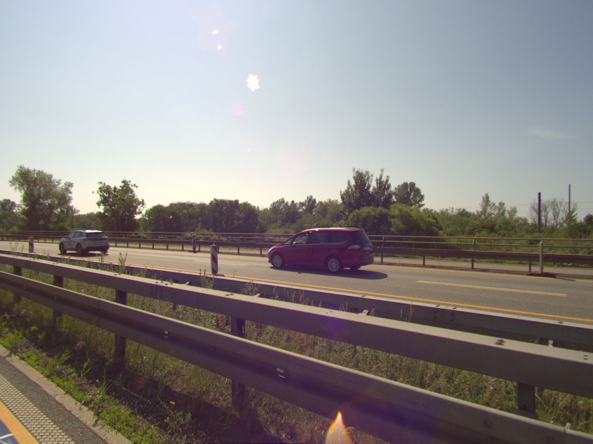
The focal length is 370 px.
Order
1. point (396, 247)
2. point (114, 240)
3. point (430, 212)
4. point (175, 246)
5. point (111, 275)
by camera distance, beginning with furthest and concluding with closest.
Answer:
point (175, 246) → point (430, 212) → point (114, 240) → point (396, 247) → point (111, 275)

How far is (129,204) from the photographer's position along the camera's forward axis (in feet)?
144

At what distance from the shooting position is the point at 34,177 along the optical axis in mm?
58267

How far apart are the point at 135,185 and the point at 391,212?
3638 cm

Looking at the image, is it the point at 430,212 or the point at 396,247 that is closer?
the point at 396,247

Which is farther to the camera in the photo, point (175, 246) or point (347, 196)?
point (175, 246)

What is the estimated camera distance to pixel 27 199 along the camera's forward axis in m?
58.9

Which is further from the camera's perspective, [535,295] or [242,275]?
[242,275]

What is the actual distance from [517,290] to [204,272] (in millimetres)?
10870

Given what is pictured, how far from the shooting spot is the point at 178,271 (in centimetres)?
1560

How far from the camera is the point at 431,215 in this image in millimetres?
25620

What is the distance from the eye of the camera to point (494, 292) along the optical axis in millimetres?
10873

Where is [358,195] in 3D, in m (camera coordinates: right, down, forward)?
(4.52, -1.84, 27.42)

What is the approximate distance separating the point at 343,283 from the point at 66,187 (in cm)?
6378

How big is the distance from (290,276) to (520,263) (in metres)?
11.3

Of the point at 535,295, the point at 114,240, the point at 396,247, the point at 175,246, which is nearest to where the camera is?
the point at 535,295

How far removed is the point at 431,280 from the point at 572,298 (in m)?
3.84

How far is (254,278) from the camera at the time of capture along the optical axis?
13.7 metres

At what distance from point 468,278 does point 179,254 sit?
18.6 m

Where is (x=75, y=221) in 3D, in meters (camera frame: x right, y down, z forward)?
(-39.15, -0.05, 62.82)

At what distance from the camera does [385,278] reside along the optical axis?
13.4 metres

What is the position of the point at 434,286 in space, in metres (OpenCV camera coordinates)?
(4.26, 1.94, 11.84)

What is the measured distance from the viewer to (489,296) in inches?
403
